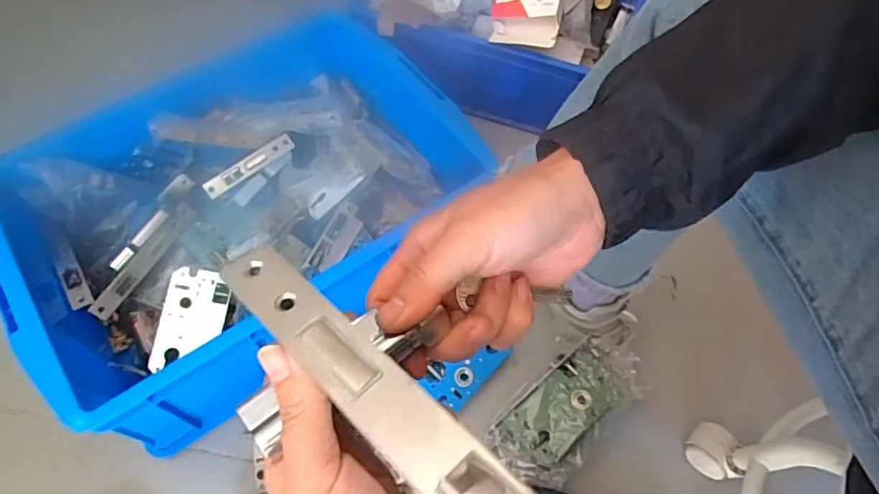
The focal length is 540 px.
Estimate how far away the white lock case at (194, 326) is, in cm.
61.0
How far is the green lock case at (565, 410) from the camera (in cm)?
61.2
